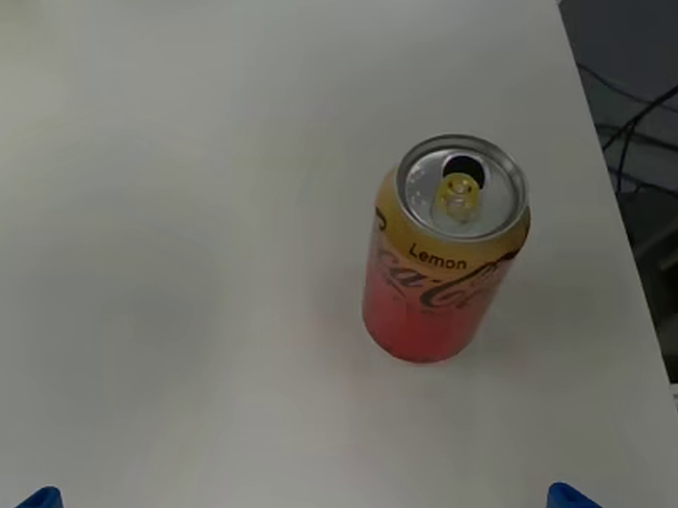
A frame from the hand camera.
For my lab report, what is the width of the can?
~2.5 inches.
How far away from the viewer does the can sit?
~10.3 inches.
